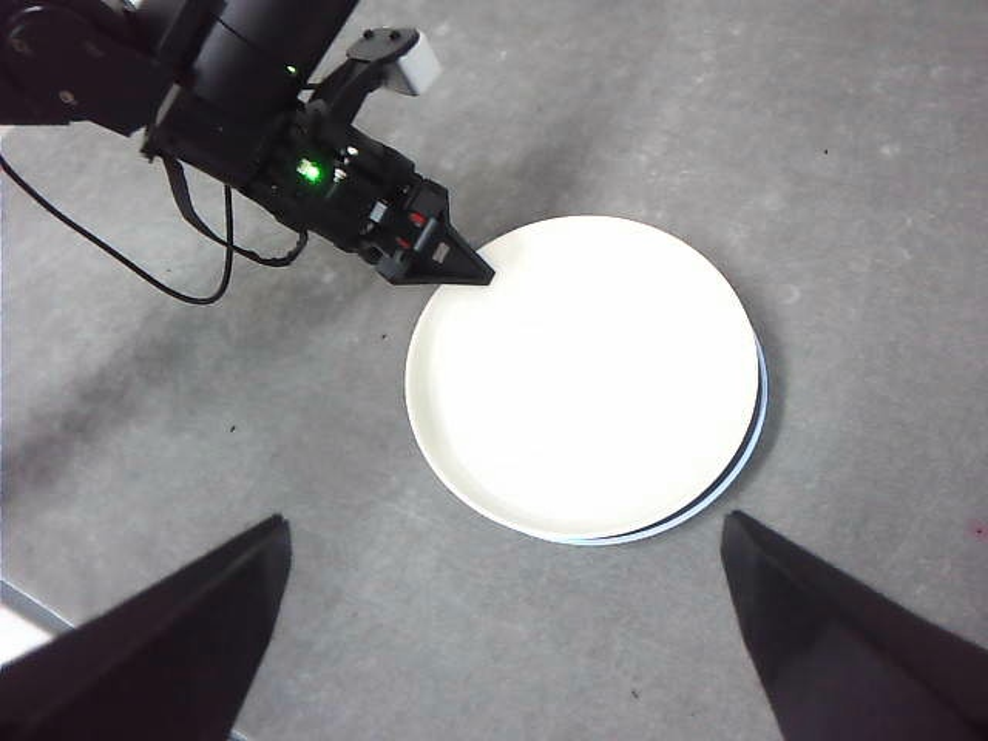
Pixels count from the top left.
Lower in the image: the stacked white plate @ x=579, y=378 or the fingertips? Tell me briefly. In the image, the fingertips appear lower than the stacked white plate @ x=579, y=378.
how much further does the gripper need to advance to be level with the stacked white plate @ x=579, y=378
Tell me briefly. Something like 29.8 cm.
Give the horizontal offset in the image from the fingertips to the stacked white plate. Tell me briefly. Around 4.6 cm right.
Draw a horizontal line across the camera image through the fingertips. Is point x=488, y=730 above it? No.
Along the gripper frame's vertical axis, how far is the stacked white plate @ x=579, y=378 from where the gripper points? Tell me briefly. Go 9.1 cm down.
